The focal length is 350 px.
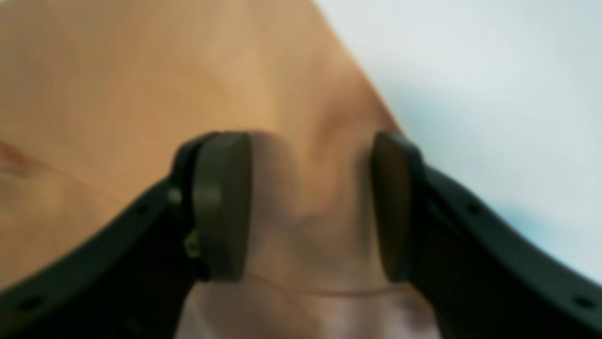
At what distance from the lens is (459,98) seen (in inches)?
4.73

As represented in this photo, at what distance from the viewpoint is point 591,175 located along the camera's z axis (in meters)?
0.105

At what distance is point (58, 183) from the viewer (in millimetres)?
139

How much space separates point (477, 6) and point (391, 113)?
0.047 metres

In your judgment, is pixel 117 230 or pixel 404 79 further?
pixel 404 79

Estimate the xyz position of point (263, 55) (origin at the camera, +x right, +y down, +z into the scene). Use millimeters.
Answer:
(-14, -42, 131)

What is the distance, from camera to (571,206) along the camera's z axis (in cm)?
10.6

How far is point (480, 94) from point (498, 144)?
1.8 cm

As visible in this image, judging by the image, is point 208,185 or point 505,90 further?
point 505,90

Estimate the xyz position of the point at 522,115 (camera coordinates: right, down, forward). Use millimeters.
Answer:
(72, -18, 113)

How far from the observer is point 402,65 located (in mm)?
128

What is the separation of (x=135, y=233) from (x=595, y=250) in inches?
4.97

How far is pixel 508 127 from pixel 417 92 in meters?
0.032

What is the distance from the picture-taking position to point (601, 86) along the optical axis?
109 mm

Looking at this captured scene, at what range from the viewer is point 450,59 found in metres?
0.123

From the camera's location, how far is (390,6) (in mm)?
133

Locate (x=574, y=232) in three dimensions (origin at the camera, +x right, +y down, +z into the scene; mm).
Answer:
(83, 19, 105)

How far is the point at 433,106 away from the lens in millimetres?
122

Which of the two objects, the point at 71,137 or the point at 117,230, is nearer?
the point at 117,230

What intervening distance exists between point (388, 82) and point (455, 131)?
0.030 m

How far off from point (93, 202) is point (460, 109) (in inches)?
5.44
